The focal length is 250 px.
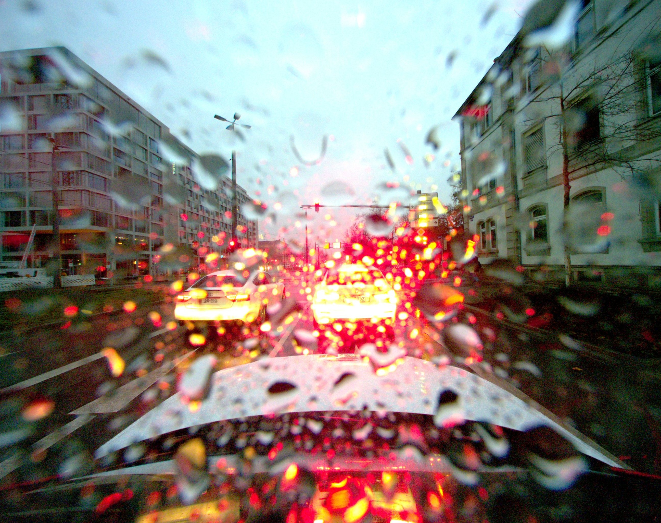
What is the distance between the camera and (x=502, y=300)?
7305 millimetres

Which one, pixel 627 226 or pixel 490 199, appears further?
pixel 490 199

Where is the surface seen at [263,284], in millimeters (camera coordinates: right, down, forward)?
(-1850, 615, 6392)

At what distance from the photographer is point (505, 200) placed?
13.7 meters

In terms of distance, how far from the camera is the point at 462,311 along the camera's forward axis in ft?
24.8

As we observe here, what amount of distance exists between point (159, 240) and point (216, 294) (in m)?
66.6

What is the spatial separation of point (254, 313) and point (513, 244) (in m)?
13.9

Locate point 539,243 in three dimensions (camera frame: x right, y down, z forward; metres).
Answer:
(10.05, -0.78, 12.13)

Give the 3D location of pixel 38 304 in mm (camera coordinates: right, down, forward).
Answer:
(-13583, 1997, 11315)

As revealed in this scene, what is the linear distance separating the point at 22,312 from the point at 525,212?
72.1 ft

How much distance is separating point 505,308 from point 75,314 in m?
12.6

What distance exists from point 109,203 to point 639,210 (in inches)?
2462

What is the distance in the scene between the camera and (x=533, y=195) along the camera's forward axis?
1212cm

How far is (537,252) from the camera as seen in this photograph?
12.1 m

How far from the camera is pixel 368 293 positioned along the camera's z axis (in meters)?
5.00

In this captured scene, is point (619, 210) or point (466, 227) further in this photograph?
point (466, 227)

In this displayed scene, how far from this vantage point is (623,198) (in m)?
8.34

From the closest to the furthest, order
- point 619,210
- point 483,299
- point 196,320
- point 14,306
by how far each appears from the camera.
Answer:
point 196,320
point 483,299
point 619,210
point 14,306

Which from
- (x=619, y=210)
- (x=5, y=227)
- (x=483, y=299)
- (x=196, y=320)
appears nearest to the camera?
(x=196, y=320)

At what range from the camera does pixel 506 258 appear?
1402 centimetres

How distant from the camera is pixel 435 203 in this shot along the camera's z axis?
16.0 metres

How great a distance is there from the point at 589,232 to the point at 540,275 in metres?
2.92

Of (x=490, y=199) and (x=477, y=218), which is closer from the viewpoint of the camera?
(x=490, y=199)
